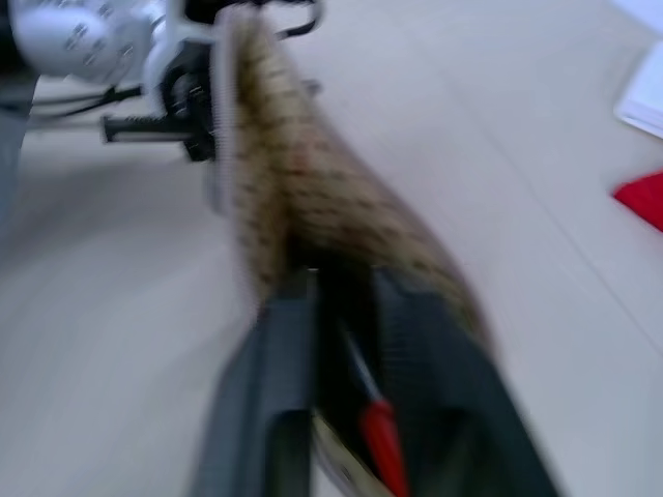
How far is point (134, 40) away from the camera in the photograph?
0.246 m

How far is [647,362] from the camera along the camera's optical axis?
27.3 centimetres

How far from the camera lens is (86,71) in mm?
250

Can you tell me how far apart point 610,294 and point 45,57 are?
16.34 inches

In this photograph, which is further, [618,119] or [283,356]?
[618,119]

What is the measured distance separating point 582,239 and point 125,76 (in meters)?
0.365

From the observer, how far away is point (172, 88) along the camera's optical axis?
21.8 cm

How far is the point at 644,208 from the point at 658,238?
0.093 ft

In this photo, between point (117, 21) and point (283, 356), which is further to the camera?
point (117, 21)

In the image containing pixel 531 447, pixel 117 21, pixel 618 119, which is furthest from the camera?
pixel 618 119

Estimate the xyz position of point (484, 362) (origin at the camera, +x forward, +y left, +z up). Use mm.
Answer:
(67, -26, -19)

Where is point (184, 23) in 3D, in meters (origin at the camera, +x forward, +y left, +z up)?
(0.213, 0.074, 0.118)

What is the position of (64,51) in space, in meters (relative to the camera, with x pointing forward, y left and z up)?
(0.239, 0.154, 0.116)

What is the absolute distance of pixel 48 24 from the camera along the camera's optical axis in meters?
0.231

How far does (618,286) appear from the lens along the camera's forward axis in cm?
31.2

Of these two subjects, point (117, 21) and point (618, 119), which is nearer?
point (117, 21)

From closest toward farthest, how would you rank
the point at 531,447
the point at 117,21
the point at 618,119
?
the point at 531,447, the point at 117,21, the point at 618,119

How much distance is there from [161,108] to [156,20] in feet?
0.214

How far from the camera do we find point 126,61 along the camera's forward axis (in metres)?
0.252

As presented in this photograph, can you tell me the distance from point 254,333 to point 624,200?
0.405 m

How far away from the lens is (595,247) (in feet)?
1.089

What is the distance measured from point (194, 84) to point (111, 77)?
0.080m

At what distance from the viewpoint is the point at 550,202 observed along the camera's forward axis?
1.171 ft
